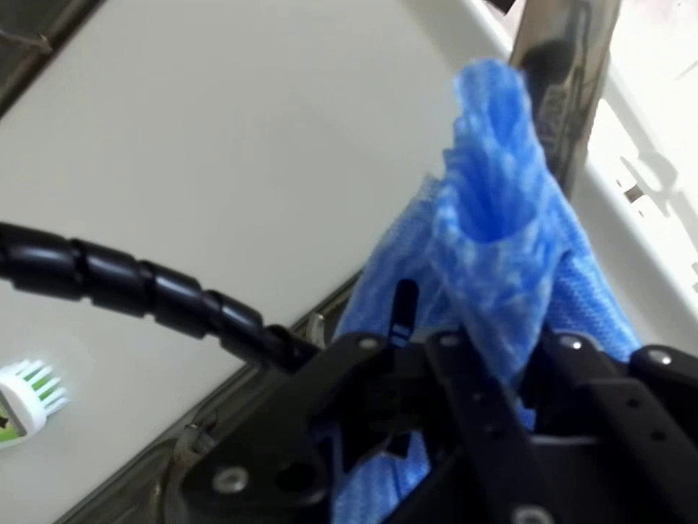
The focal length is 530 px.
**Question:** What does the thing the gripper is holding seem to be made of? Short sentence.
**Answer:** It seems to be made of thin, textured fabric.

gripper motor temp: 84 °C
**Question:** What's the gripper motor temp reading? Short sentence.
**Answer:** The gripper motor temperature reads 84 °C.

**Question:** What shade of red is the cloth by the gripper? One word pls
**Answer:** Blue

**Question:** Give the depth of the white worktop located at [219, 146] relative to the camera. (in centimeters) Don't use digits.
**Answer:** twenty-six centimetres

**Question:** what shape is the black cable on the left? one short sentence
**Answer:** It's a long, curved tube with a spiral wrap.

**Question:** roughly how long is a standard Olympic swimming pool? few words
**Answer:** 50 metres long

